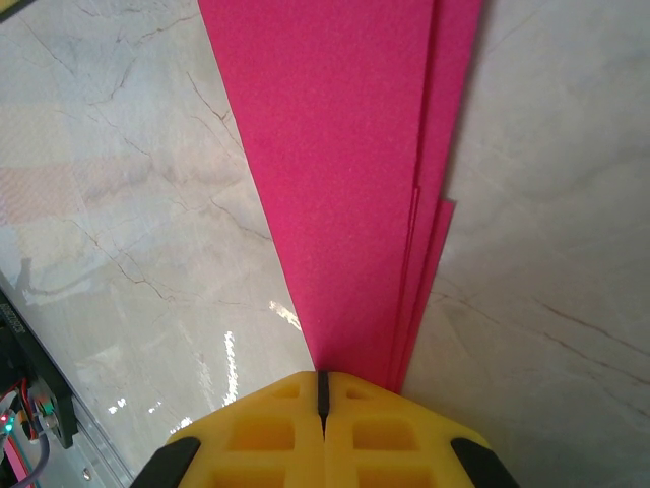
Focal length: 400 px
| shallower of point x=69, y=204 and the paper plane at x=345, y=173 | The paper plane at x=345, y=173 |
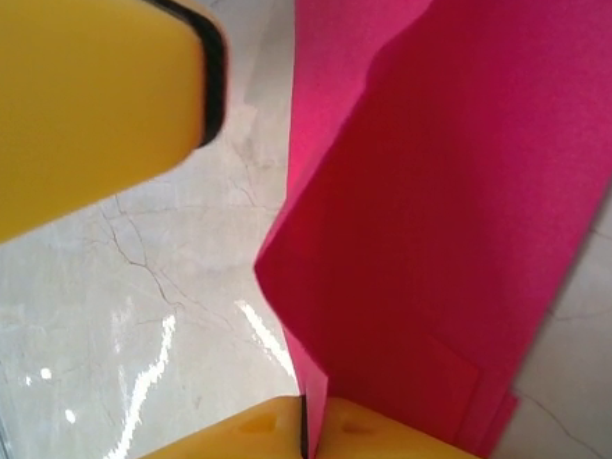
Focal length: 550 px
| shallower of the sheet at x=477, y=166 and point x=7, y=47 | Point x=7, y=47 |
